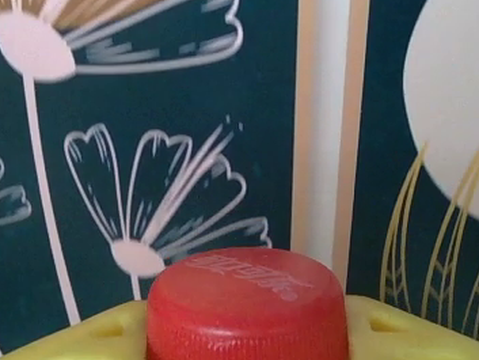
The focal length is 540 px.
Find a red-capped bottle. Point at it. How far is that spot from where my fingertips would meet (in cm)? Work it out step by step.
Where the fingertips would meet: pixel (246, 332), depth ≈ 9.3 cm
Red-capped bottle: pixel (247, 340), depth ≈ 7.5 cm
Forward = object depth - fingertip depth = 7.5 - 9.3 = -1.8 cm
Right of the fingertips ≈ 0.0 cm
Down from the fingertips ≈ -0.6 cm
Distance = √(forward² + right² + down²) = √((-1.8)² + 0.0² + (-0.6)²) = 1.9 cm
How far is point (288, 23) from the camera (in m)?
0.331
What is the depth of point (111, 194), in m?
0.386
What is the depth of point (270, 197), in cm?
37.9
